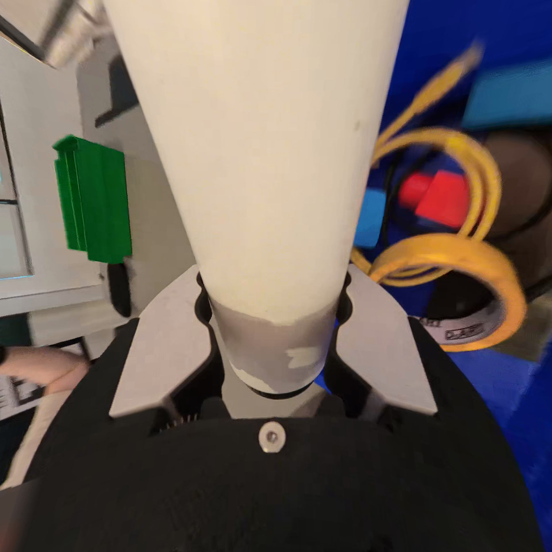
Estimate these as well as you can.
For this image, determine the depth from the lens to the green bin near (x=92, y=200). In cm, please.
54.7 centimeters
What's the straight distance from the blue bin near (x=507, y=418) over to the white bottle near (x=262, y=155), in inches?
10.7 inches
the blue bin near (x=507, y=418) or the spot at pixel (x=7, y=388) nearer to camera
the blue bin near (x=507, y=418)
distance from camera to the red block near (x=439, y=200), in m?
0.168 meters
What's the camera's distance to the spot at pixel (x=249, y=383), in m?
0.134 meters
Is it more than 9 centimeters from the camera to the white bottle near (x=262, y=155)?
no
